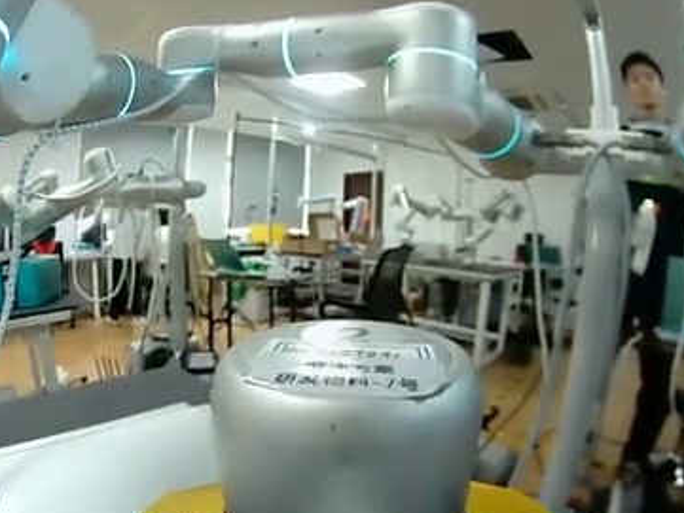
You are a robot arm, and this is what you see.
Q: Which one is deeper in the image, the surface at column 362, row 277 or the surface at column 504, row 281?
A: The surface at column 362, row 277
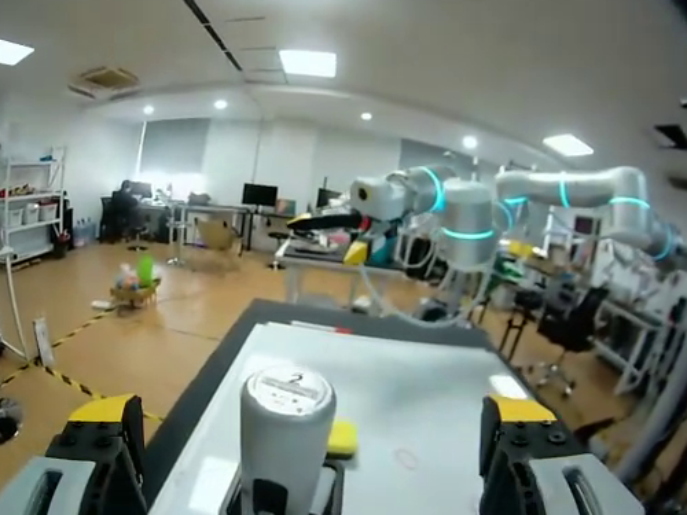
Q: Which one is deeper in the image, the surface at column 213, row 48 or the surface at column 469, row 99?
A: The surface at column 469, row 99
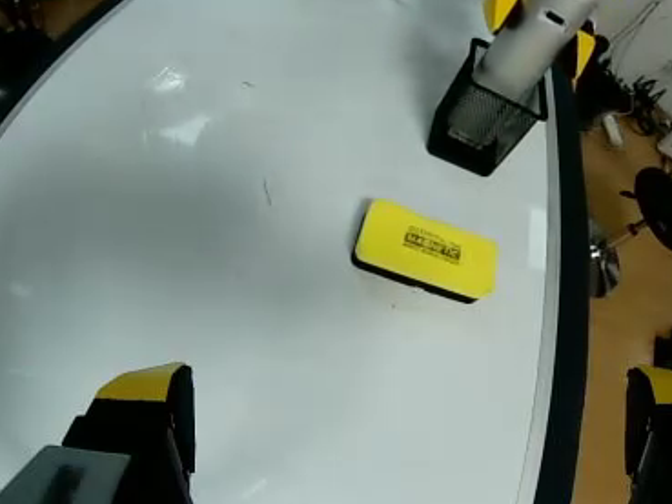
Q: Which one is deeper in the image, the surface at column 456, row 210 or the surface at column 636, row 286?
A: The surface at column 636, row 286
